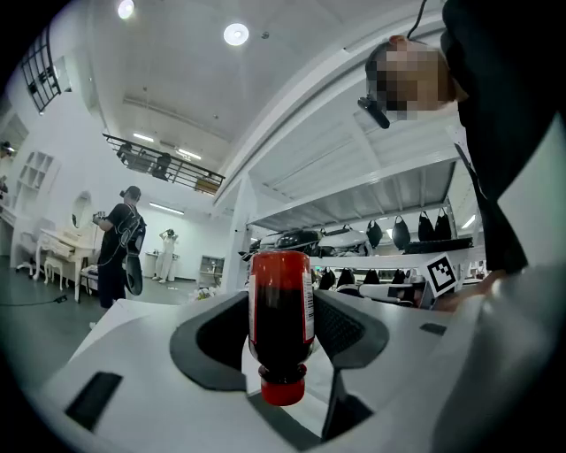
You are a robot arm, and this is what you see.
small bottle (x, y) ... x=281, y=323
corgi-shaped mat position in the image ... Corgi-shaped mat not found.
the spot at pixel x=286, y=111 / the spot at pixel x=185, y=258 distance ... 5011 millimetres.
